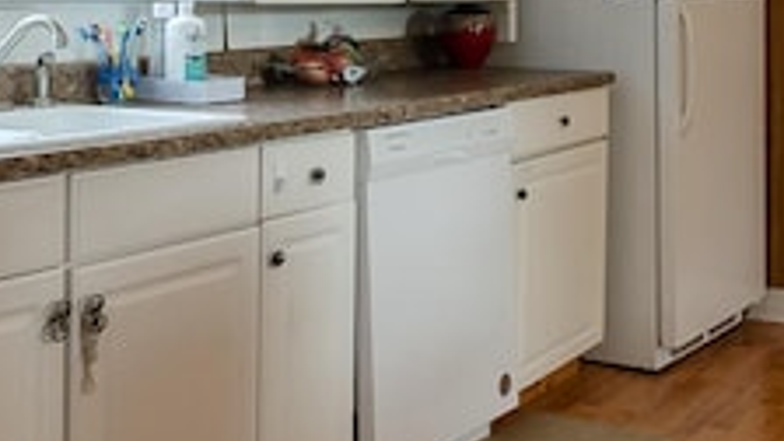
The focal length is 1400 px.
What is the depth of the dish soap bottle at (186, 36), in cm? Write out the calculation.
Opposite edges: (180, 0), (184, 82)
Actual span ≈ 19.1 cm
Span in the image = √((184 − 180)² + (82 − 0)²) = 82 px
Depth = focal length × actual span / span in the image = 1400 × 19.1 / 82 = 326.1 cm
